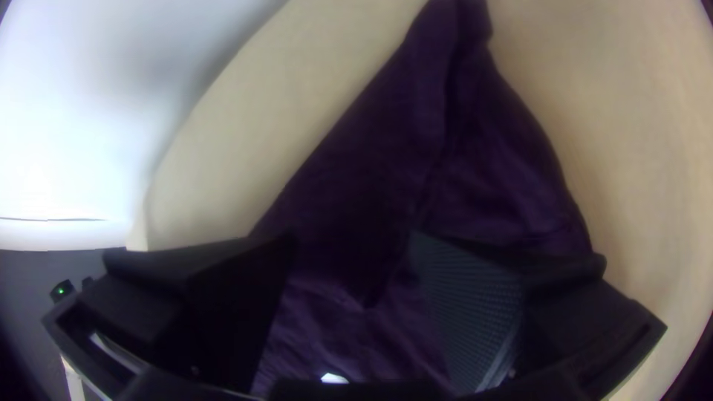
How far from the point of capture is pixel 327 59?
0.173 metres

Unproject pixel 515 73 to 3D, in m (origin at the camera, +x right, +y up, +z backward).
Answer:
(0.090, 0.055, -0.117)

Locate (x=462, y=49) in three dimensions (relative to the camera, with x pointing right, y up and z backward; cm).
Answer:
(6.1, 7.1, -12.8)

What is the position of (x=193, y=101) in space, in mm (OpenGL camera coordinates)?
(-377, 159, -485)

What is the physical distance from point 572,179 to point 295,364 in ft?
0.800

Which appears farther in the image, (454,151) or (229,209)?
(229,209)

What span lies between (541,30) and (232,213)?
0.921 ft

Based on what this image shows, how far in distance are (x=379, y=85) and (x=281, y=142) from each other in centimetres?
8.6

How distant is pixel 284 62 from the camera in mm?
192

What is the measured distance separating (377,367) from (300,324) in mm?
66

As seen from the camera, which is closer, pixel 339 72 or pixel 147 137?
pixel 339 72

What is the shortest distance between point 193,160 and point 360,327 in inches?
9.85

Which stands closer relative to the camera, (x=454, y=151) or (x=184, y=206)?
(x=454, y=151)

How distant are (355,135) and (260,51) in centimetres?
13.6

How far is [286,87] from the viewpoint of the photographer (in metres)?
0.190

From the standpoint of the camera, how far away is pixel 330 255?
160 mm

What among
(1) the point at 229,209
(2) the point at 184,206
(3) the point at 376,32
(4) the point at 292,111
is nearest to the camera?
(3) the point at 376,32

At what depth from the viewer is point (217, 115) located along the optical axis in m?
0.233

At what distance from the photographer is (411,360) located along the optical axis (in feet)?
0.420

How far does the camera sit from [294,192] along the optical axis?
0.179 metres

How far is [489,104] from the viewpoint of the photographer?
0.395ft

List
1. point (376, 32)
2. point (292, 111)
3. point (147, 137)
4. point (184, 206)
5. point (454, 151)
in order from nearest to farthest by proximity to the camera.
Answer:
1. point (454, 151)
2. point (376, 32)
3. point (292, 111)
4. point (184, 206)
5. point (147, 137)

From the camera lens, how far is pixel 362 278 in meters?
0.144
